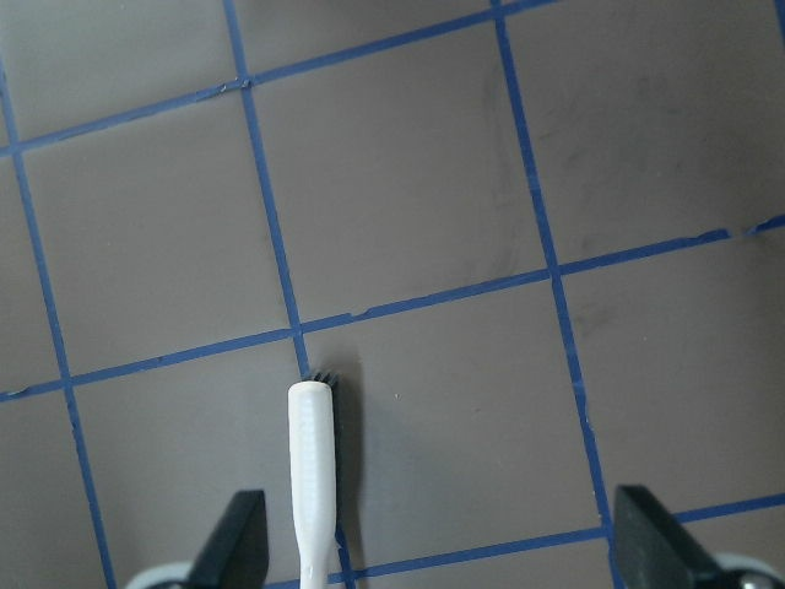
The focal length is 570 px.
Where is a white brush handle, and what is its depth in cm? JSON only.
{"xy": [312, 435], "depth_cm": 47.7}
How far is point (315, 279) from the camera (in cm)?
53.2
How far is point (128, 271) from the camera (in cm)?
54.8
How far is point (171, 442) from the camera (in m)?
0.551
